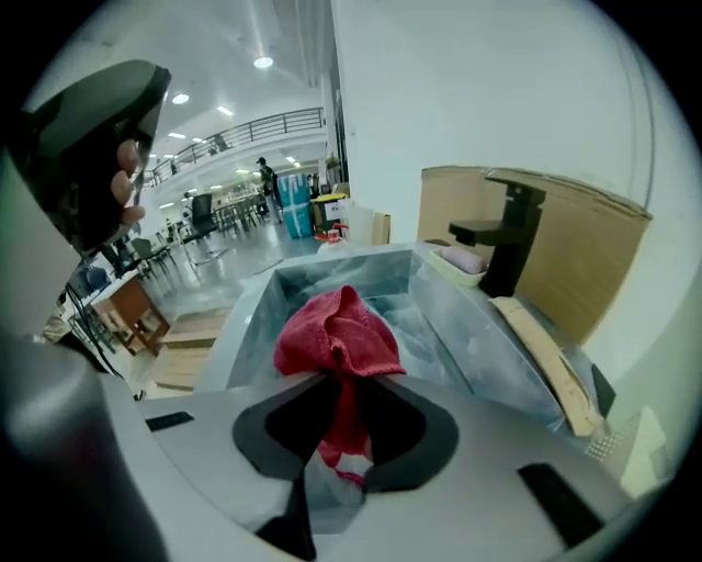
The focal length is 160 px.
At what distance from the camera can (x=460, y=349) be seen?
25.7 centimetres

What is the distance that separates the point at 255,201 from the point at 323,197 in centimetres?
248.5

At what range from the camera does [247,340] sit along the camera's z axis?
20.6 centimetres

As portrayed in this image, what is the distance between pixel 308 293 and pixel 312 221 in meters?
2.313

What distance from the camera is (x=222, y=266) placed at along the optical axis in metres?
1.949

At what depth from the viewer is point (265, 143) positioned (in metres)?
4.111

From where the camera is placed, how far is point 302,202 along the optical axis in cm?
217.2

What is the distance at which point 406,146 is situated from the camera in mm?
574

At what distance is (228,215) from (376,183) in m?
3.972

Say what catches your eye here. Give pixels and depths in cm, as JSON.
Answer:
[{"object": "towel", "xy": [338, 329], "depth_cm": 10.0}, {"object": "sink basin", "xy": [246, 319], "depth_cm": 22.7}]

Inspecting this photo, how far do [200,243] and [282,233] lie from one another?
1836 millimetres

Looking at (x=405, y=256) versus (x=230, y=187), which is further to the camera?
(x=230, y=187)

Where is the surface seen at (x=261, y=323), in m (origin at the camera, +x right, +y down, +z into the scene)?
(-0.155, 0.066, 0.259)

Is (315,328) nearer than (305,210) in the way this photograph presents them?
Yes

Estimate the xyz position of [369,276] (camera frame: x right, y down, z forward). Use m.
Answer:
(0.044, -0.022, 0.416)

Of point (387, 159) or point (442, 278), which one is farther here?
point (387, 159)

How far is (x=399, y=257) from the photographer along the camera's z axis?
402 mm

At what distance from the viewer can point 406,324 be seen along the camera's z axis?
369mm
